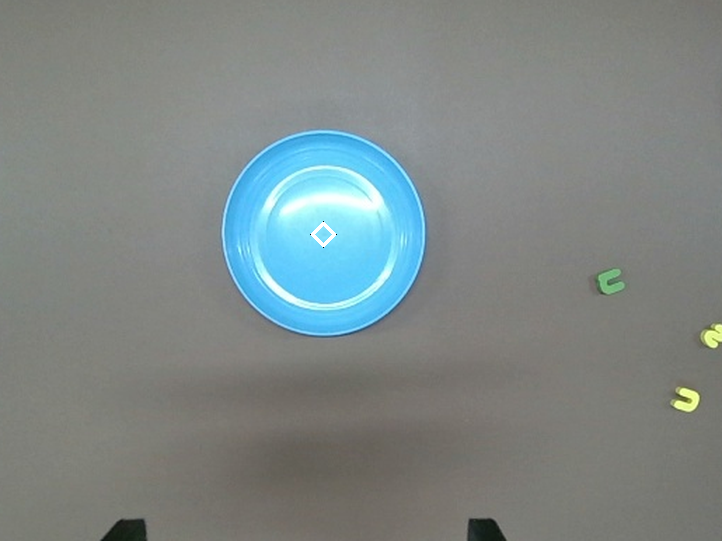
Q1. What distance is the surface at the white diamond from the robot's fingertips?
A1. Around 41.3 cm

